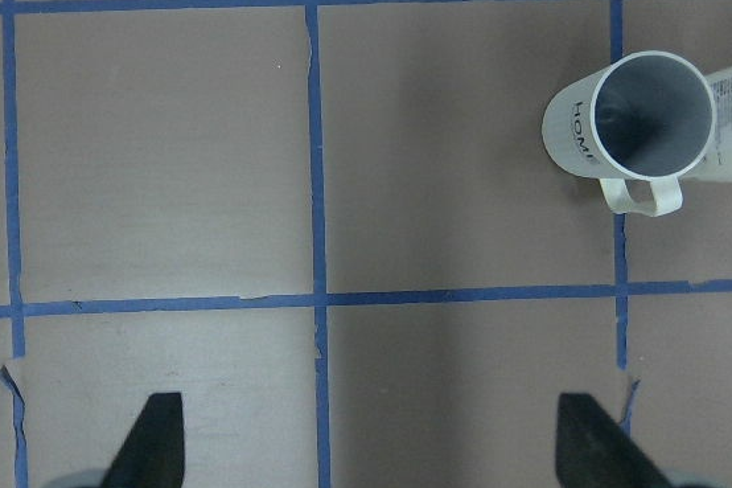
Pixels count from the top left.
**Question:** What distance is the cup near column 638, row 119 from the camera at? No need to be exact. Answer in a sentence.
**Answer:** Its depth is about 47 centimetres.

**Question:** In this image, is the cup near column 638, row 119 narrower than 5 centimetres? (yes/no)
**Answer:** No

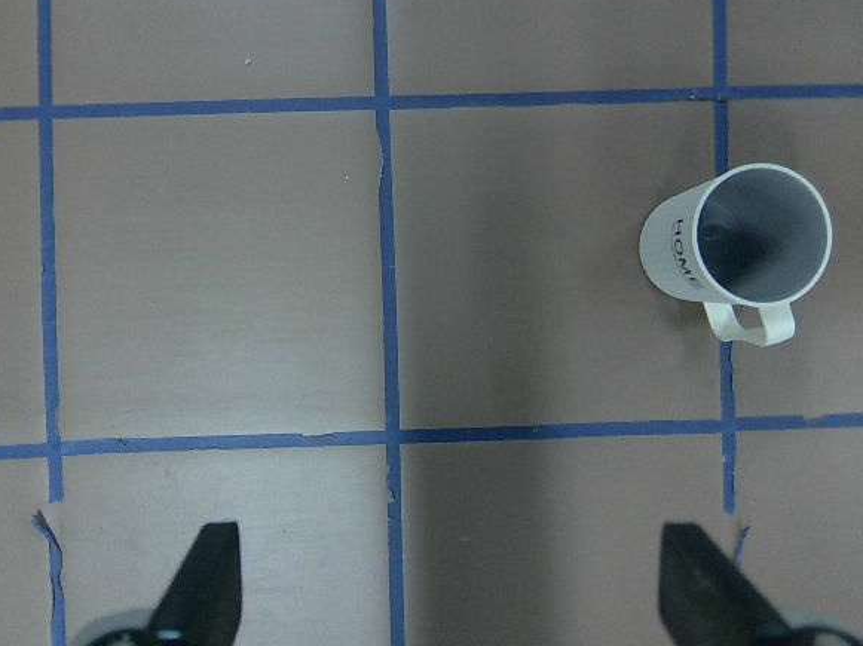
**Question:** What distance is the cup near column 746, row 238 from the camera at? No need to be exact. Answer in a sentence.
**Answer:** Its depth is about 48 centimetres.

